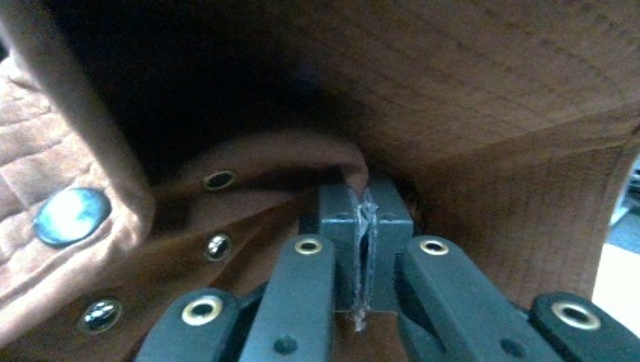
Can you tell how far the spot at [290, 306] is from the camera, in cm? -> 6.2 cm.
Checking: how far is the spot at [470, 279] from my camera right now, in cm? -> 7.0 cm.
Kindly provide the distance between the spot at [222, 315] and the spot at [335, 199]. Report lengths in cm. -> 5.4 cm.
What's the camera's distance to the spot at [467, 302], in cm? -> 6.3 cm.
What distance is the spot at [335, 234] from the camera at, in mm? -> 90 mm.
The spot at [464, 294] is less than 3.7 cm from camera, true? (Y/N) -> N.
